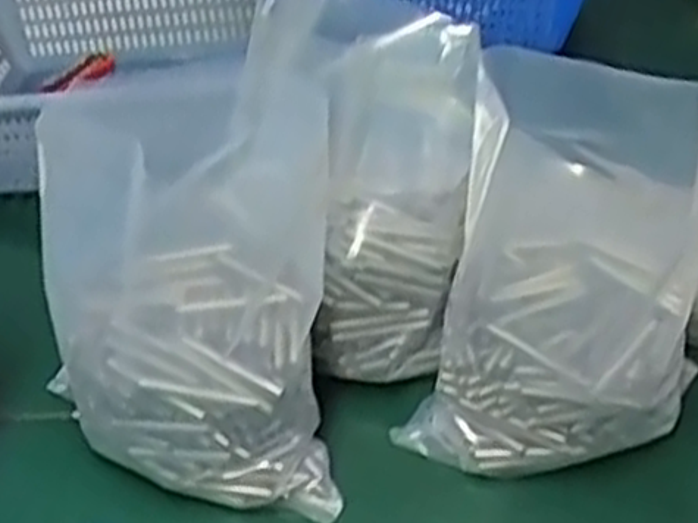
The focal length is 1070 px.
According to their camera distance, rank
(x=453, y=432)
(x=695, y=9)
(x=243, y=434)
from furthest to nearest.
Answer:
(x=695, y=9)
(x=453, y=432)
(x=243, y=434)

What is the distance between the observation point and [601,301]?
1.857ft

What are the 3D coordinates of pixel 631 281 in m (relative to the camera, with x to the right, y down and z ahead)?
(0.152, 0.011, 0.581)

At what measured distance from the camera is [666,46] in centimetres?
99.6

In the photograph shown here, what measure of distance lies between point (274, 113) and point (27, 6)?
392mm

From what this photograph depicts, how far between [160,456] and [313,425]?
3.23 inches

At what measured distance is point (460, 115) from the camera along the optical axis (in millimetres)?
585

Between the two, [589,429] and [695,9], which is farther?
[695,9]

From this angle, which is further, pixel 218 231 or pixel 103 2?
pixel 103 2

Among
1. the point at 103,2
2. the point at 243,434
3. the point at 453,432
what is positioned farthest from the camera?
the point at 103,2

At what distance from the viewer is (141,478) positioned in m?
0.575

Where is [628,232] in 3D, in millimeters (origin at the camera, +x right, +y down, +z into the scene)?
(148, -15, 572)

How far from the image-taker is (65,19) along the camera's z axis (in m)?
0.830

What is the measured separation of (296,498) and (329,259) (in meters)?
0.130

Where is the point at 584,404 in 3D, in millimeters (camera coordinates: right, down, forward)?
(117, 72, 535)

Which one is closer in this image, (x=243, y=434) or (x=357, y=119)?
(x=243, y=434)

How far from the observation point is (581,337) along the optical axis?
0.549 metres

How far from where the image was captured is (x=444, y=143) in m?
0.597

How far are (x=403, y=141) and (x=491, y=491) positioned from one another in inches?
7.86

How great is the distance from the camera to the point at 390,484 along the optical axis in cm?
58.9

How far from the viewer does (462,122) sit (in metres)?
0.586

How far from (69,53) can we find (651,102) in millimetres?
510

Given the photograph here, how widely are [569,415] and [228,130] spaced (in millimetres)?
233
